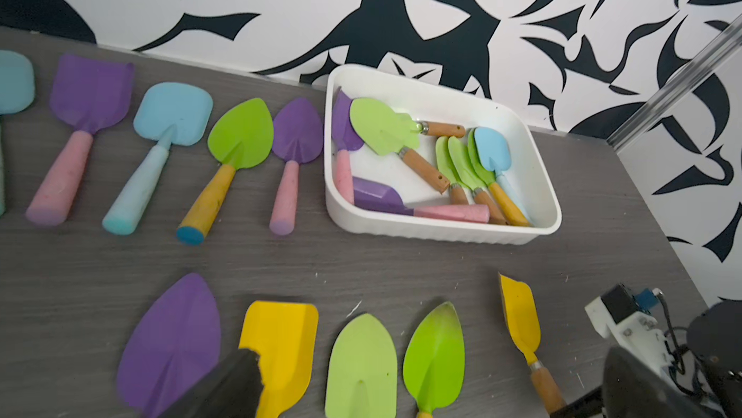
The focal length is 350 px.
Relative to the gripper, how far over to the left or right is the pink handle at x=47, y=211? No need to be exact.
left 329 mm
Is the yellow shovel at x=280, y=326 inside 700 mm of the manipulator's finger tips? Answer yes or no.
yes
Along the tool's pointing axis, how far past the tip is the pink handle at x=47, y=211? No need to be exact.
200 mm
